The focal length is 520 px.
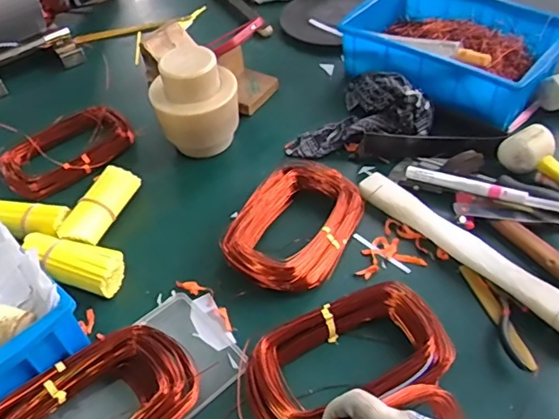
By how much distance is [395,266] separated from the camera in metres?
0.580

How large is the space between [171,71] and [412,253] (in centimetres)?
36.3

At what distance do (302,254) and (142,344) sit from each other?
0.186 m

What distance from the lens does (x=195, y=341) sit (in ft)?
1.736

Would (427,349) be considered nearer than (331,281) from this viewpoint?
Yes

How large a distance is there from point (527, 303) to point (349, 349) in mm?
189

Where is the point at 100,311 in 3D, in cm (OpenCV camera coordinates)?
(-19.3, 11.0, 56.2)

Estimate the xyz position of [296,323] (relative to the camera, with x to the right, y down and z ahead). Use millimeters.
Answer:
(17, 111, 500)

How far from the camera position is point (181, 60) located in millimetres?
655

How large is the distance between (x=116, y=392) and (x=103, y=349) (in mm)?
45

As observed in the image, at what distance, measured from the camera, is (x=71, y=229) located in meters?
0.598

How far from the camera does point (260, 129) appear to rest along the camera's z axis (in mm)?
814

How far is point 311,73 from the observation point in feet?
2.852

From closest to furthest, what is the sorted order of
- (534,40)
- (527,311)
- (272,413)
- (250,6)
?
(272,413)
(527,311)
(534,40)
(250,6)

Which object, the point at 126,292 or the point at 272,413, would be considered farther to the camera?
the point at 126,292

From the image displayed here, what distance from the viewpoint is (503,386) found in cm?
47.6

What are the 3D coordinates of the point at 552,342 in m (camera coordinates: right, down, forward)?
(0.275, 0.134, 0.509)

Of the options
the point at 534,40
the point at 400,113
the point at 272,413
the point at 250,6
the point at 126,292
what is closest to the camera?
the point at 272,413

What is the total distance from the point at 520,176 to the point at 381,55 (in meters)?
0.272

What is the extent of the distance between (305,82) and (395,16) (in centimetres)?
22.0

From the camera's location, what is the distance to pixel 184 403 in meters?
0.476

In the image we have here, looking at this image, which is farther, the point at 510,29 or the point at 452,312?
the point at 510,29

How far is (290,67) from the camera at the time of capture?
0.873 metres
